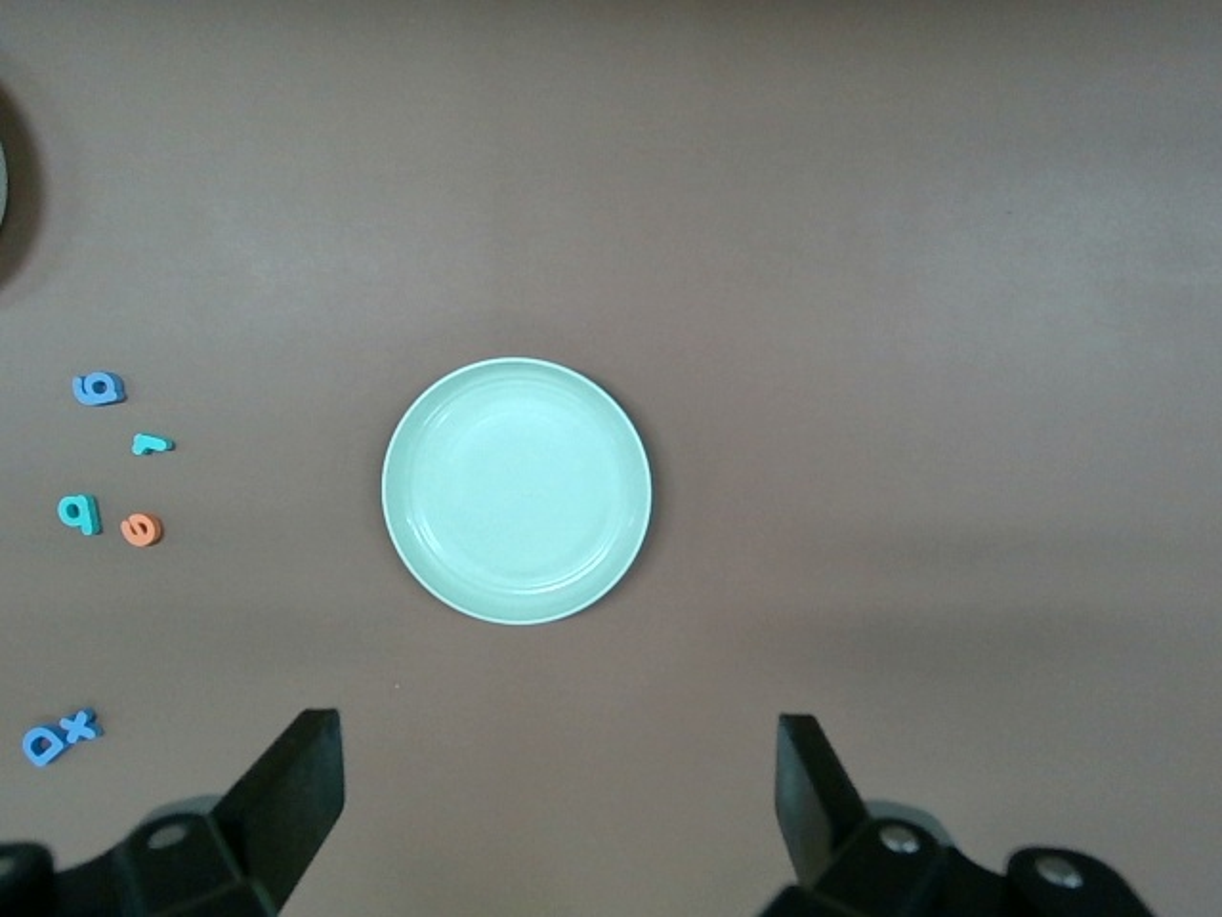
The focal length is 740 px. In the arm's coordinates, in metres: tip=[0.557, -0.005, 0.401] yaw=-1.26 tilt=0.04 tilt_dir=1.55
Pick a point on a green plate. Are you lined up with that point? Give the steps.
Green plate: pixel (516, 472)
Where the gripper would land: (617, 486)
Offset right in the picture ≈ -0.076 m
Offset up in the picture ≈ 0.011 m
Picture right, in the arm's axes = (cos(yaw), sin(yaw)) = (cos(-1.26), sin(-1.26)) = (0.306, -0.952)
Picture up, in the arm's axes = (-sin(yaw), cos(yaw)) = (0.952, 0.306)
Move = offset right × picture right + offset up × picture up = -0.076 × (0.306, -0.952) + 0.011 × (0.952, 0.306) = (-0.013, 0.076) m
New position = tip + move = (0.557, -0.005) + (-0.013, 0.076) = (0.544, 0.071) m
Length of the move = √((-0.013)² + 0.076²) = 0.077 m
Lined up (within 0.02 m)? 0.077 ≥ 0.02, so no
